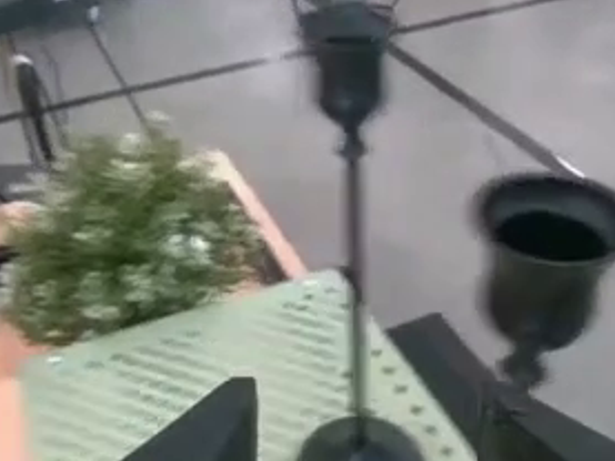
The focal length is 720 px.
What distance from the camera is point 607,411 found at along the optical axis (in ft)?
5.21

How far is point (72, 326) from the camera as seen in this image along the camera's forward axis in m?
0.47

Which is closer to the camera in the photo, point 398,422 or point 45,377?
point 398,422

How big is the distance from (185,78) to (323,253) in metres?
1.32

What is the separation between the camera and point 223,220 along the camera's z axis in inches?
20.63

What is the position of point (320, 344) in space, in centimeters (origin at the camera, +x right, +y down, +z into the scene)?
(0.8, 7.0, 43.8)

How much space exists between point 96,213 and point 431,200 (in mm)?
1901

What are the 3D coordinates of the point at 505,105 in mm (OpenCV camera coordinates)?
(740, -465, 2756)

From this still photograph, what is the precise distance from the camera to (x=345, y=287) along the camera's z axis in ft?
1.58

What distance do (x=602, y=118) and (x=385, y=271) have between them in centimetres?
117.7

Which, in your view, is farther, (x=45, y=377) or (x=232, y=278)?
(x=232, y=278)

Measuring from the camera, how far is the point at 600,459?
77mm

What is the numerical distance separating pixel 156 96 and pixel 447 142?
117.6cm

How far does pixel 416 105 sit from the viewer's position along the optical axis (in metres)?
2.79

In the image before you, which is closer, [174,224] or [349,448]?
[349,448]

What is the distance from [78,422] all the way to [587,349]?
5.180ft

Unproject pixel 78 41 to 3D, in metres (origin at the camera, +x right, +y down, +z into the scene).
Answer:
(-1.065, -0.877, 3.423)

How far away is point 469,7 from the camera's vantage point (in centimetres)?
357.1

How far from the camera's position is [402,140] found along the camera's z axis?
2583mm

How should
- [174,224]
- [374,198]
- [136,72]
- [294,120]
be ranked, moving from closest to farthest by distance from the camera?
[174,224] → [374,198] → [294,120] → [136,72]

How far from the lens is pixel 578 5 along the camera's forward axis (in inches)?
138.74

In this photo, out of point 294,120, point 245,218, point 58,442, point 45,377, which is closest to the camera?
point 58,442

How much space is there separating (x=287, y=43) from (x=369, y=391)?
3.04 meters
